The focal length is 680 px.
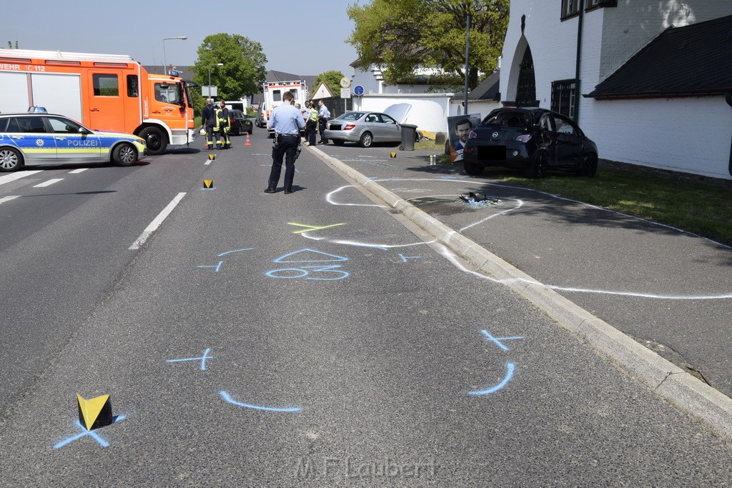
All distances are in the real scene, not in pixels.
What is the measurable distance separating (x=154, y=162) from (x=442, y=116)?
22.2 metres

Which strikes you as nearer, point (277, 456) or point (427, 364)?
point (277, 456)

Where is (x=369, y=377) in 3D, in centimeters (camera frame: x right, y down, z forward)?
(2, 83, 427)

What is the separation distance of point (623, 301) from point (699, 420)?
2.04m

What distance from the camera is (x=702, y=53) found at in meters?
16.4

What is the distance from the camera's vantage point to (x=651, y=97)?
17078 millimetres

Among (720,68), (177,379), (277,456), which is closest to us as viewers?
(277,456)

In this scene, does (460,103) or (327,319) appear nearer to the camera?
(327,319)

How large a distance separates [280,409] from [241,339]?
1220 mm

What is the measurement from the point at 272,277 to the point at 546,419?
3.63m

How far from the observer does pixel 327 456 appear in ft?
10.9

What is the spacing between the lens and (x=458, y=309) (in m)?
5.70

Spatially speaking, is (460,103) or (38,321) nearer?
(38,321)

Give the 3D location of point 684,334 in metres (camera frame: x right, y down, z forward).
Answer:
(2.24, 0.64, 4.81)

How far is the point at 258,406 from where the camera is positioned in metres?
3.84

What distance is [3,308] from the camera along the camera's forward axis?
18.9ft

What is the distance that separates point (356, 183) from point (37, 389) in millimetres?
11112

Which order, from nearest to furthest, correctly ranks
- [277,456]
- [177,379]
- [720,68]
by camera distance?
[277,456], [177,379], [720,68]

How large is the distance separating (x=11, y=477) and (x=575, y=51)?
840 inches

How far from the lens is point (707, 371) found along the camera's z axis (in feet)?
13.6

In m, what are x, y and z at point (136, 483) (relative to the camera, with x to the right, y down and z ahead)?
(-1.03, 1.07, 3.07)

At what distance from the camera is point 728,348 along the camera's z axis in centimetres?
453

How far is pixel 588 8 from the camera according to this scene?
20.4m
